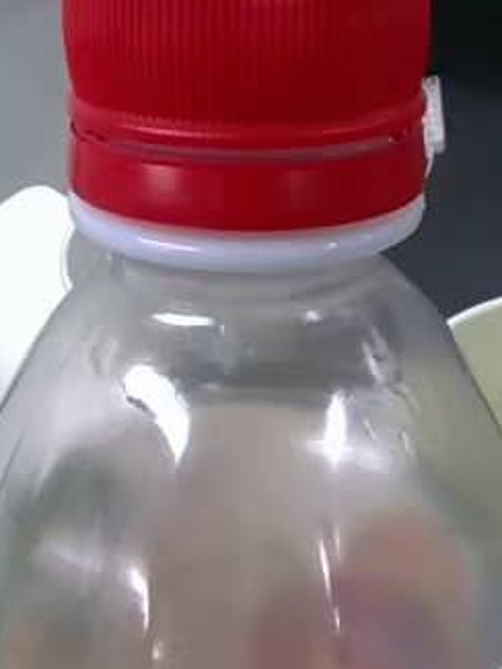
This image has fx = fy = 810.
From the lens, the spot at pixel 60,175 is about two hundred one centimetres away.
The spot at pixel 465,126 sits two hundred fifteen centimetres from the camera.
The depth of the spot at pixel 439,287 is one hundred seventy-six centimetres.
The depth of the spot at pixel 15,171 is one hundred ninety-two centimetres.
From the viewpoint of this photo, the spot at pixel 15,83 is one hundred eighty-two centimetres away.
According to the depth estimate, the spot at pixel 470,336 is forty-five centimetres from the camera.
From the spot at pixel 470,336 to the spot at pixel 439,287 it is one hundred thirty-five centimetres.
